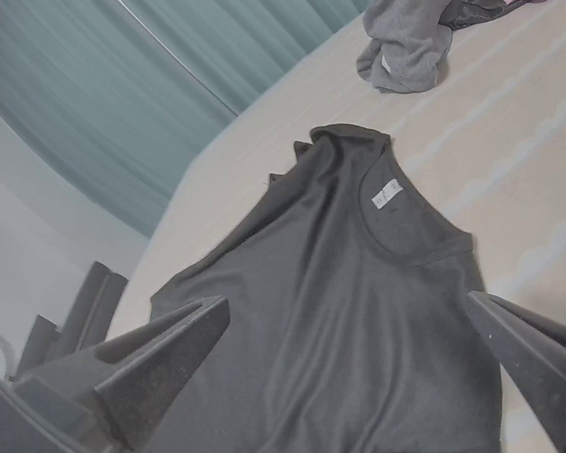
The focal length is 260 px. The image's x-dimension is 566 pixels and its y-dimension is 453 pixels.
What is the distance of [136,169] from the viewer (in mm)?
1977

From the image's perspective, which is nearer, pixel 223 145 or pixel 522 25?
pixel 522 25

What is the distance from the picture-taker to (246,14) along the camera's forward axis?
3.813 ft

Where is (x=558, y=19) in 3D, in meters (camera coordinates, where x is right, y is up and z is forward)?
(0.335, 0.244, 0.135)

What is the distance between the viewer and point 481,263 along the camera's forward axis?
0.481 ft

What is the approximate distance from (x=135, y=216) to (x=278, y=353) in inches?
99.79

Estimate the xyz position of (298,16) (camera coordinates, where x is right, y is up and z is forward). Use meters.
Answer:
(0.036, 1.146, 1.152)

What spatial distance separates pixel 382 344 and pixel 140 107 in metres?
1.97

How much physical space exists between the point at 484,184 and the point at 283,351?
0.23 m

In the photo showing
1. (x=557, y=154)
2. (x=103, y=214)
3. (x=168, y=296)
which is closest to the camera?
(x=557, y=154)

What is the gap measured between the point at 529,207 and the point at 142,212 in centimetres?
263.2

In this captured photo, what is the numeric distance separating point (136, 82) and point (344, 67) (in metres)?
1.54

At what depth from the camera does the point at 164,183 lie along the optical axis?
6.769 feet

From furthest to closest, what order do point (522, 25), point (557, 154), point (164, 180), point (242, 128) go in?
point (164, 180), point (242, 128), point (522, 25), point (557, 154)

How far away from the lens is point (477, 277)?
0.14 metres

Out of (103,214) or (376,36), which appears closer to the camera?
(376,36)

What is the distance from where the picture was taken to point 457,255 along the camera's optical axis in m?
0.16

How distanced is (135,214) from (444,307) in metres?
2.65

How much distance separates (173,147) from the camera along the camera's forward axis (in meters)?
1.82

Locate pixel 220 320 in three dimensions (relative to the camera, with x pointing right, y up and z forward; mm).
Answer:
(-24, -36, 102)

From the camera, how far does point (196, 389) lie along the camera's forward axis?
315 millimetres

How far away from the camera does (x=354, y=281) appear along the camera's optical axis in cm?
22.5
